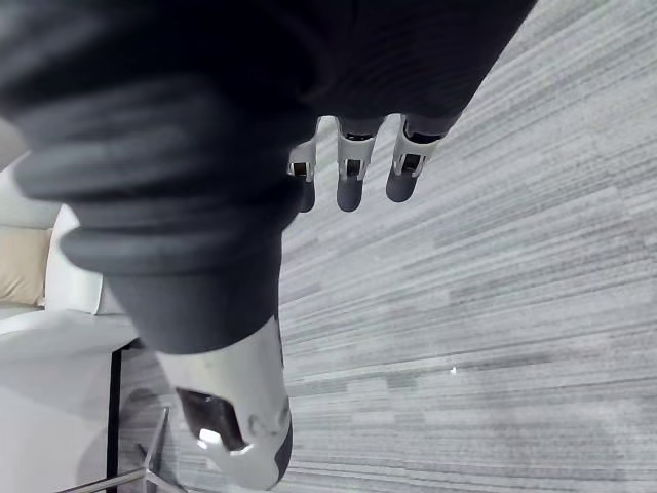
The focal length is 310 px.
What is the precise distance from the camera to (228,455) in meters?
0.061

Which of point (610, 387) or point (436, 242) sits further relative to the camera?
point (436, 242)

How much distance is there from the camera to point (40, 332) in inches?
36.24

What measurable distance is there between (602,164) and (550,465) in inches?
18.26

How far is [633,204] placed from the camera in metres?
0.435

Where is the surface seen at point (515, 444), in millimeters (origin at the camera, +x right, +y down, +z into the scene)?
(316, 298, 492)

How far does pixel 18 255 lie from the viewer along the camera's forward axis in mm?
1213

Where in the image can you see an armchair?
[51, 390]

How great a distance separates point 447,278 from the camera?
0.606 meters

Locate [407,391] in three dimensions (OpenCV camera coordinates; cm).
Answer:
(18.0, 27.2, 63.1)

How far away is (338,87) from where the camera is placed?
0.202ft

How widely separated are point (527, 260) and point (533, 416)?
24.8cm

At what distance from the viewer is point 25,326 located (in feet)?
3.007

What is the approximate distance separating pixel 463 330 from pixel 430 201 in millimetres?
267

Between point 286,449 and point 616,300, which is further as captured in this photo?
point 616,300

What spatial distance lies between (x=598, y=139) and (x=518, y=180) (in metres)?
0.119

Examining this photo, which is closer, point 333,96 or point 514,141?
point 333,96

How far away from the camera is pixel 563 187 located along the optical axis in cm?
49.7
